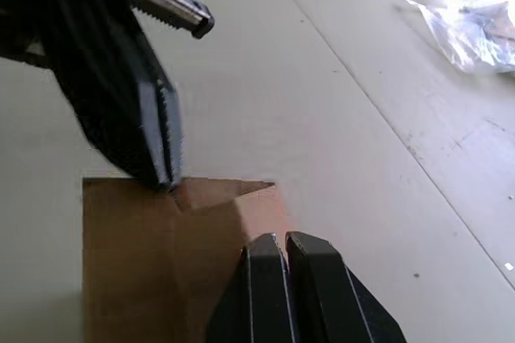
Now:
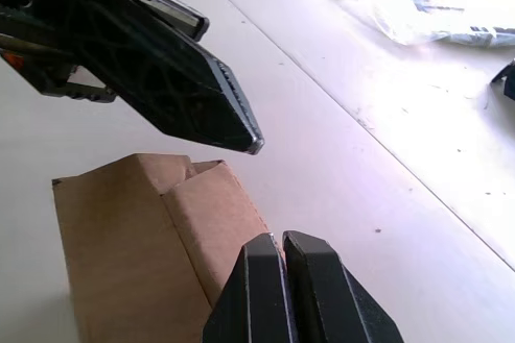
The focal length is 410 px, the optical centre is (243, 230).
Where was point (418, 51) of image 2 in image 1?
[478, 82]
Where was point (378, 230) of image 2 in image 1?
[417, 275]
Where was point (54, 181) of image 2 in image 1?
[85, 180]
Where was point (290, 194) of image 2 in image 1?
[329, 218]
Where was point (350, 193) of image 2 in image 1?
[392, 227]
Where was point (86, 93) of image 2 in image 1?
moved
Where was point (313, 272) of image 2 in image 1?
on the gripper
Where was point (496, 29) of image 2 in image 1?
out of view
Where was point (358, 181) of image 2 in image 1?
[402, 216]
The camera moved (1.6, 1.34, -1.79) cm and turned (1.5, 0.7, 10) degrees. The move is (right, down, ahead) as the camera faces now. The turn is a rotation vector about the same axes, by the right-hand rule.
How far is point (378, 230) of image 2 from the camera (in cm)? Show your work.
Match in image 1: (417, 275)
Lens distortion: small
Corrected for the turn = (417, 275) rotated by (-1.5, -0.7, -10) degrees = (418, 255)
Shift in x = 418 - 378 = 40 px
Pixels from centre = 418 - 243 = 175 px
Depth = (focal length · move right - pixels from centre · move ahead) / shift = (410 · 1.6 - 175 · (-1.79)) / 40 = (656 - (-313.25)) / 40 = 969.25 / 40 = 24.2 cm
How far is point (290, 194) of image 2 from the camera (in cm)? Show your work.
Match in image 1: (329, 218)
Lens distortion: small
Corrected for the turn = (329, 218) rotated by (-1.5, -0.7, -10) degrees = (321, 214)
Shift in x = 321 - 290 = 31 px
Pixels from centre = 321 - 243 = 78 px
Depth = (focal length · move right - pixels from centre · move ahead) / shift = (410 · 1.6 - 78 · (-1.79)) / 31 = (656 - (-139.62)) / 31 = 795.62 / 31 = 25.7 cm
